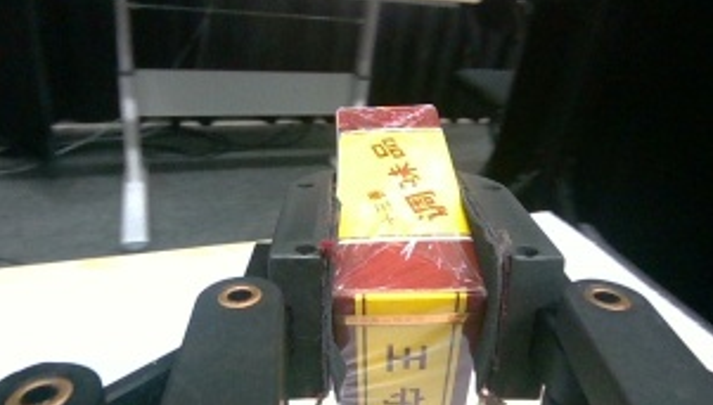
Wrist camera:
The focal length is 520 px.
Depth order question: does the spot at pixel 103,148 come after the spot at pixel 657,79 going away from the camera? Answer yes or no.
Yes.
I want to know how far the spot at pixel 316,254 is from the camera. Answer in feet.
Seen from the camera, the spot at pixel 316,254 lies at a depth of 0.2 ft.
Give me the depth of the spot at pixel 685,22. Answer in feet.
The estimated depth of the spot at pixel 685,22 from the camera is 3.8 ft.
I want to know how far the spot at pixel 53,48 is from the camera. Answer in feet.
Looking through the camera, the spot at pixel 53,48 is about 5.3 ft away.
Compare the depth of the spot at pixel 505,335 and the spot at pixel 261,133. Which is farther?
Of the spot at pixel 505,335 and the spot at pixel 261,133, the one with the larger depth is the spot at pixel 261,133.
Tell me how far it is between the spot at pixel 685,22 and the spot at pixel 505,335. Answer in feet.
Measured point to point, the spot at pixel 685,22 and the spot at pixel 505,335 are 4.5 ft apart.
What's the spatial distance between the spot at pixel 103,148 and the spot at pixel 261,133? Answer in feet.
The spot at pixel 103,148 and the spot at pixel 261,133 are 2.0 ft apart.
